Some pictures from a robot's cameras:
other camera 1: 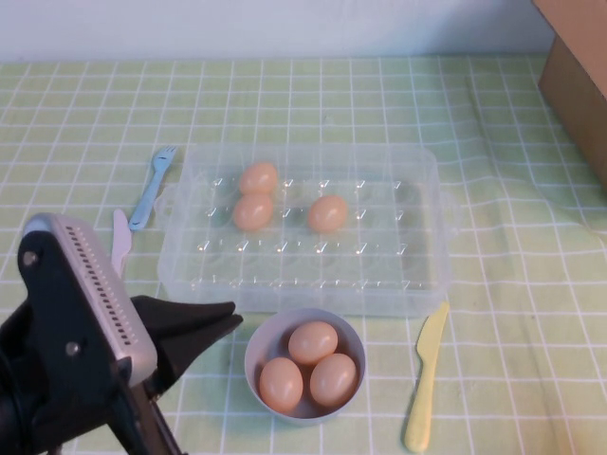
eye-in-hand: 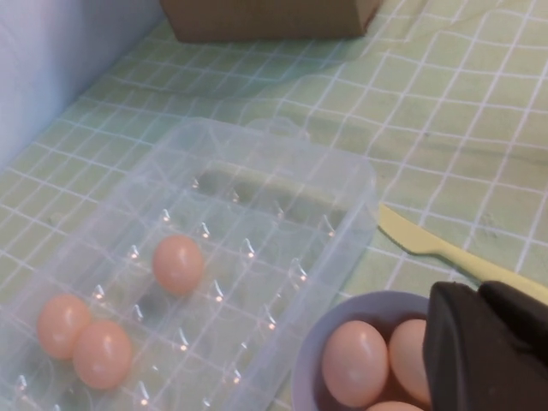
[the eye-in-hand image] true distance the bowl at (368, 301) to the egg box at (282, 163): 19.1 cm
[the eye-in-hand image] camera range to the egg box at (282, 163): 49.5 cm
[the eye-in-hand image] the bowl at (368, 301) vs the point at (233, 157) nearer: the bowl at (368, 301)
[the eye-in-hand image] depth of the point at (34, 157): 68.1 cm
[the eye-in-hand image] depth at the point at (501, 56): 51.8 cm
